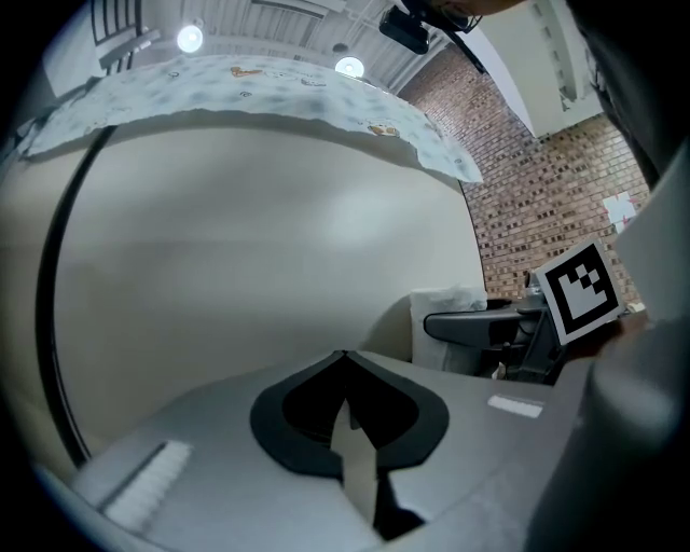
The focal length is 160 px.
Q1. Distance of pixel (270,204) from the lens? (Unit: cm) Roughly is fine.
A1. ~18 cm

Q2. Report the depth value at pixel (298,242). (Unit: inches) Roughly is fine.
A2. ~7 in

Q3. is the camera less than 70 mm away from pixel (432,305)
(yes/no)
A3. no

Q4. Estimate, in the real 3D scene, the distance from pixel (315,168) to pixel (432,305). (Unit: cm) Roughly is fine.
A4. ~24 cm

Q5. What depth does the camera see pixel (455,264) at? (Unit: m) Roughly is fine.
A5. ~0.30 m

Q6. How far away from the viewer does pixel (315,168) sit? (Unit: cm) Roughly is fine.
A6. ~21 cm

